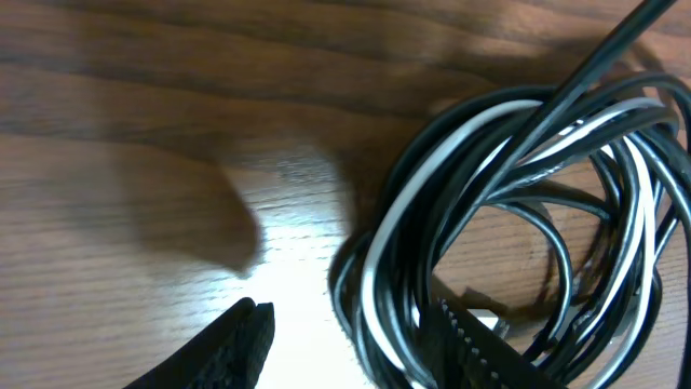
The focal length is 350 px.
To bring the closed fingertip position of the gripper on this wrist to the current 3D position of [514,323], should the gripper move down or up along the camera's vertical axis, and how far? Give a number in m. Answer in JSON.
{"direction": "down", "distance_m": 0.021}

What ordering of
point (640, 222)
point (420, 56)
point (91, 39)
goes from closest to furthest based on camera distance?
point (91, 39)
point (420, 56)
point (640, 222)

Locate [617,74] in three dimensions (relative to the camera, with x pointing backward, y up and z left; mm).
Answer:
(-115, 40, -89)

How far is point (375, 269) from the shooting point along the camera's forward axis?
0.315 ft

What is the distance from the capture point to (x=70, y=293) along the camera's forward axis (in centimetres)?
9.6

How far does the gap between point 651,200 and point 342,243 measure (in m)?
0.11

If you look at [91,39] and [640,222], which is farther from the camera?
[640,222]

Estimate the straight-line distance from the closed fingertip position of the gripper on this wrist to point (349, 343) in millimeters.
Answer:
38

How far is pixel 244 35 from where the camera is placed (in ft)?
0.28

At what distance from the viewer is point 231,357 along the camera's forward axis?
0.08m

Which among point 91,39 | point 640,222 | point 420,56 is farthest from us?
point 640,222

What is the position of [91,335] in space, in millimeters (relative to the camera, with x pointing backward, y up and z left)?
(-101, -41, 75)

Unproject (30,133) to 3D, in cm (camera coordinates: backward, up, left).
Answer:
(-8.0, 1.4, 7.3)

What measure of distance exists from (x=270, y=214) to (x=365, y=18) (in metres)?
0.06

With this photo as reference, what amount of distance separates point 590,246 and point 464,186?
8.8cm

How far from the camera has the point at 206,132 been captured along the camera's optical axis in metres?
0.09

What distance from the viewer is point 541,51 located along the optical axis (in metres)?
0.10

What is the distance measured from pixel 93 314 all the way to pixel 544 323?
170 mm

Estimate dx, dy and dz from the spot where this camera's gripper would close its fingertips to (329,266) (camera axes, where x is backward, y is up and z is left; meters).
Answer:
(-0.018, 0.011, 0.005)

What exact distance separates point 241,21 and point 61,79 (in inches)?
1.66

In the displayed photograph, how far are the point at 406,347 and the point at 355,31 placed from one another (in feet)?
0.30

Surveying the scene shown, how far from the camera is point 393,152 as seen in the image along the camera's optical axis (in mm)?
105

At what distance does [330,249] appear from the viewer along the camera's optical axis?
111 millimetres

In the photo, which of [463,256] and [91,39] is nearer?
[91,39]

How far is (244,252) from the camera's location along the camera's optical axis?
10.4 centimetres

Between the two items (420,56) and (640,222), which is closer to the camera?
(420,56)

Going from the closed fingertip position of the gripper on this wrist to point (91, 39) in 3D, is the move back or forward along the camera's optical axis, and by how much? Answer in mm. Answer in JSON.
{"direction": "back", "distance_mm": 19}
